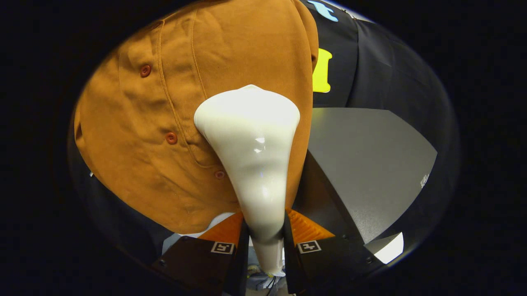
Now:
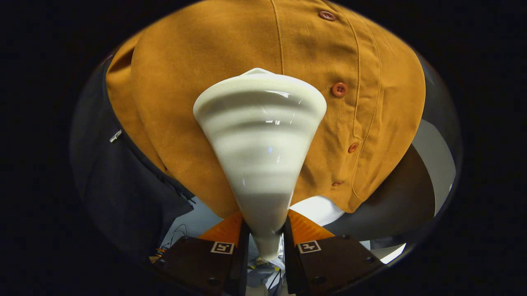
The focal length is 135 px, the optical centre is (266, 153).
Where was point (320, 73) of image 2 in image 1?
[154, 134]
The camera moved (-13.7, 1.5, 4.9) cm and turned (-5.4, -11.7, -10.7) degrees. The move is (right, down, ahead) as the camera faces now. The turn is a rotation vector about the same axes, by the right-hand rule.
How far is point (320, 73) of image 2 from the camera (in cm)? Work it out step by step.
Match in image 1: (154, 134)
Lens distortion: too large to triangulate
Depth ≈ 8.2 cm
